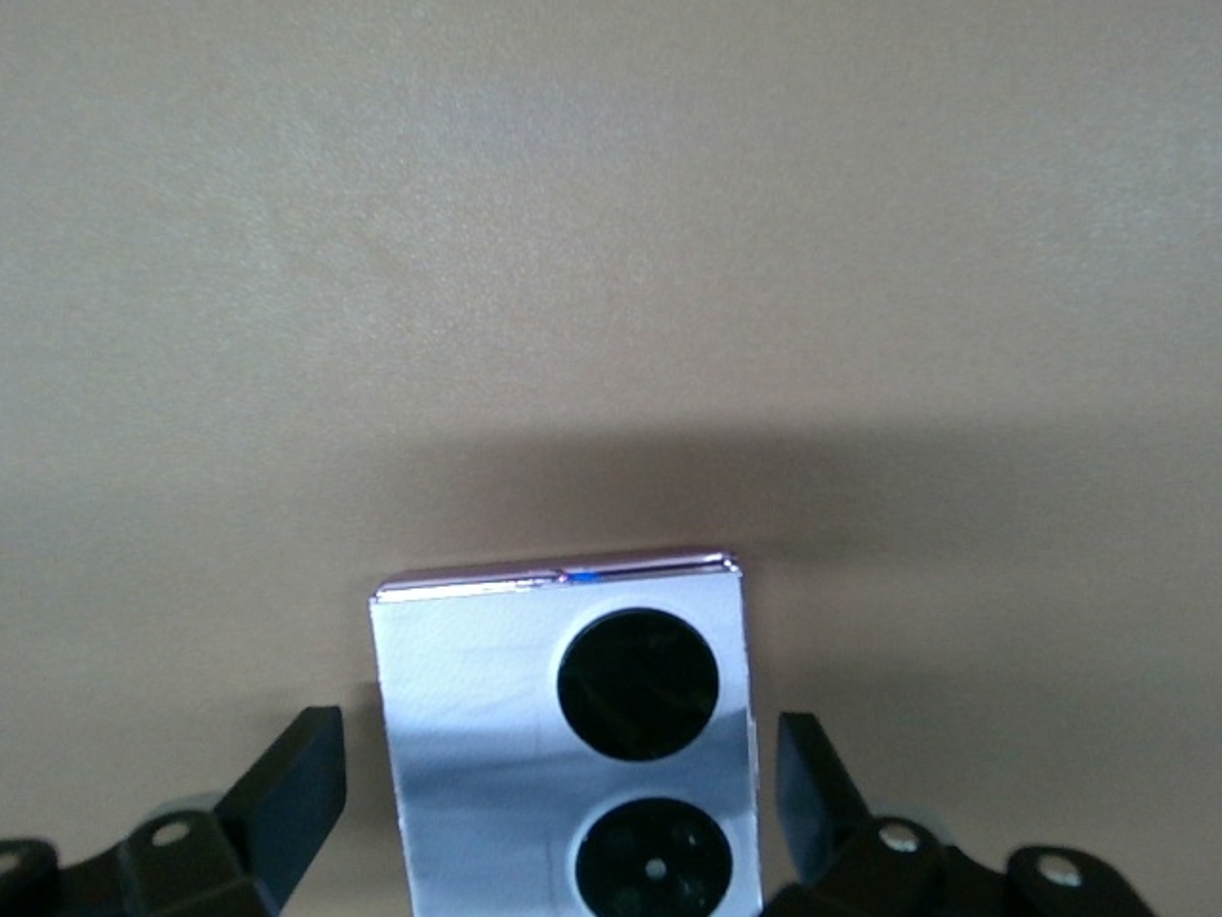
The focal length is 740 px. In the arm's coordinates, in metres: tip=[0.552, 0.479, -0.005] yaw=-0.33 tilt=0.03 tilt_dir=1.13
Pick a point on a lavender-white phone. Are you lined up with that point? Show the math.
Lavender-white phone: at (476, 726)
Going straight down, the gripper lands at: (567, 730)
Gap right in the image ≈ -0.016 m
Gap up in the image ≈ 0.010 m
Image right, in the arm's axes = (cos(yaw), sin(yaw)) = (cos(-0.33), sin(-0.33)) = (0.946, -0.324)
Image up, in the arm's axes = (-sin(yaw), cos(yaw)) = (0.324, 0.946)
Move = gap right · image right + gap up · image up = -0.016 · (0.946, -0.324) + 0.010 · (0.324, 0.946) = (-0.012, 0.015) m
Goal = tip + move = (0.552, 0.479) + (-0.012, 0.015) = (0.540, 0.494) m
Length of the move = √((-0.012)² + 0.015²) = 0.019 m
Lined up (within 0.02 m)? 0.019 < 0.02, so yes
